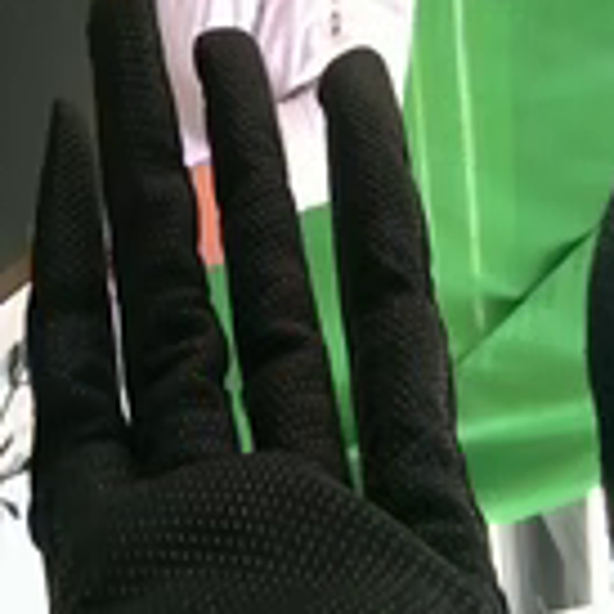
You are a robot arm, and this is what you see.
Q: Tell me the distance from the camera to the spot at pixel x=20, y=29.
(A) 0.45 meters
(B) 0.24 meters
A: B
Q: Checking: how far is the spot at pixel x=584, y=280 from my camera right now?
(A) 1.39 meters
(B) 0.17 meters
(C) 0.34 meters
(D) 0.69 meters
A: A
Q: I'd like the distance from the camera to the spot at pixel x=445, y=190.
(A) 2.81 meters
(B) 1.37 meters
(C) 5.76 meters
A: B
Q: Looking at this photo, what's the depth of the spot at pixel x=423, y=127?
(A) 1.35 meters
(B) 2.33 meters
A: A
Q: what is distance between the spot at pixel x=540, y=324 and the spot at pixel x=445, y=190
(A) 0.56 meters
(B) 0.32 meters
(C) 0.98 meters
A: B
